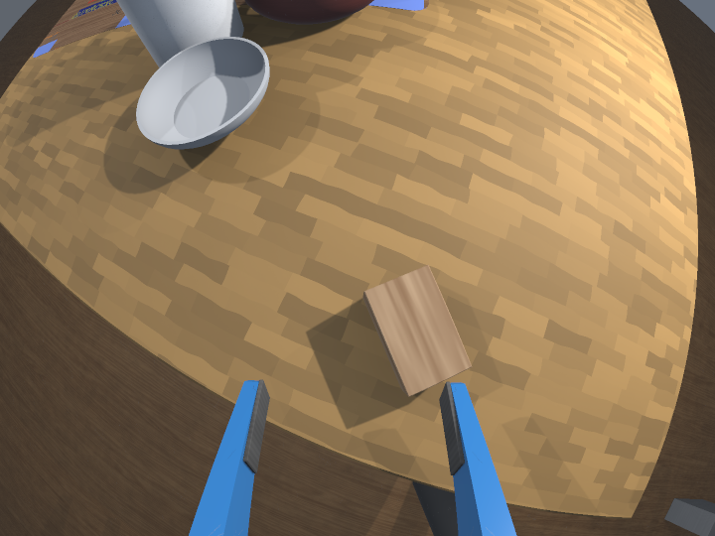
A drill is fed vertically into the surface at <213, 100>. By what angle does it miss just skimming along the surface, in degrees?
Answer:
90
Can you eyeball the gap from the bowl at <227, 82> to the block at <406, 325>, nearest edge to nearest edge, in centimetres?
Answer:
11.8
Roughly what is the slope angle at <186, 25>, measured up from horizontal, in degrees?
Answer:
90
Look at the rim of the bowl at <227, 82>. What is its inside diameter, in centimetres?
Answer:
8.9
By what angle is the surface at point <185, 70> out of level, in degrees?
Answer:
51
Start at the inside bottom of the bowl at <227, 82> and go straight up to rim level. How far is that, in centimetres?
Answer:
2.3
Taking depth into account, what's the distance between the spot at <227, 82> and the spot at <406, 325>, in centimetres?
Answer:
20.0
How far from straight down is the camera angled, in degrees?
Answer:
12
